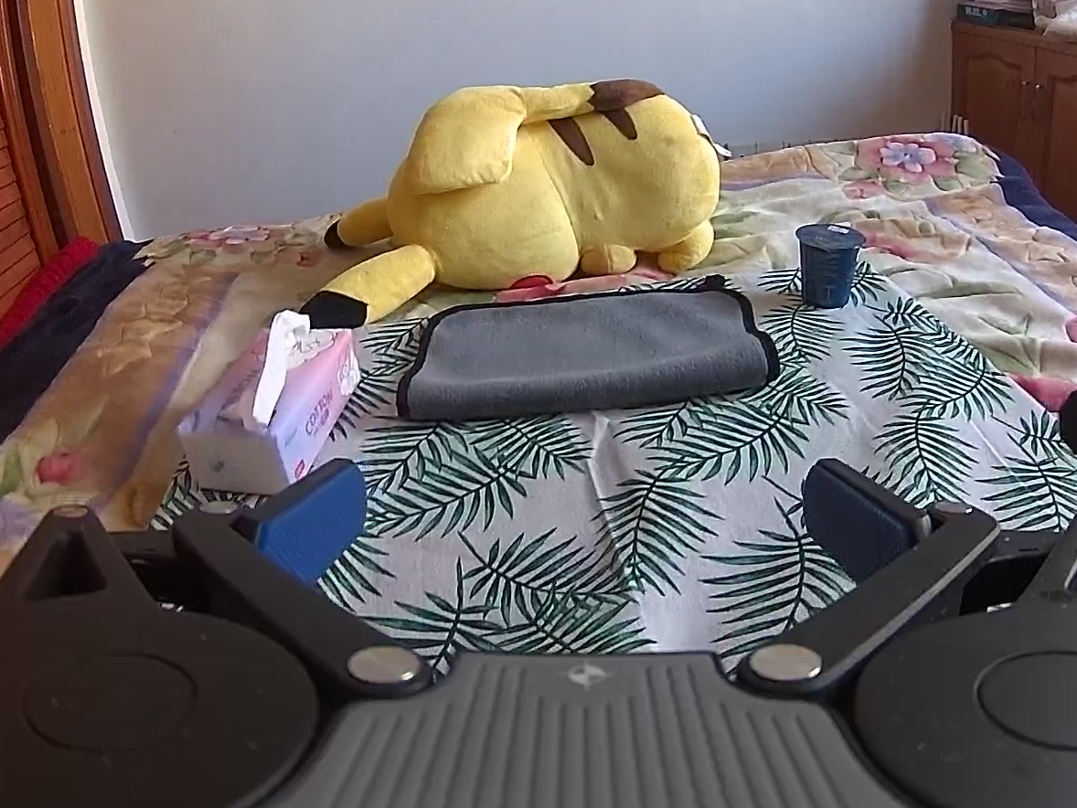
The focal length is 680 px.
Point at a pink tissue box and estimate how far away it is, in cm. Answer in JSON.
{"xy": [282, 407], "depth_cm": 44.0}
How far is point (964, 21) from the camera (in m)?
1.689
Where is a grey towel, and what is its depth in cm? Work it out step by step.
Position in the image: (589, 352)
Edge pixels: (404, 373), (765, 334)
Size in pixels = sqrt((765 - 404)^2 + (373 - 334)^2) = 363 px
True size ≈ 29.6 cm
Distance = focal length * true size / size in pixels = 680 * 29.6 / 363 = 55.4 cm
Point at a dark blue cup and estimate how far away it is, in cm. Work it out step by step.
Position in the image: (828, 265)
Edge pixels: (829, 223), (835, 308)
Size in pixels = sqrt((835 - 829)^2 + (308 - 223)^2) = 85 px
True size ≈ 8.4 cm
Distance = focal length * true size / size in pixels = 680 * 8.4 / 85 = 67.2 cm
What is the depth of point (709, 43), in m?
1.718
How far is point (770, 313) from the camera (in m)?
0.640
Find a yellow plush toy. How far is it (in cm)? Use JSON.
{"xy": [566, 187], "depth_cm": 76.3}
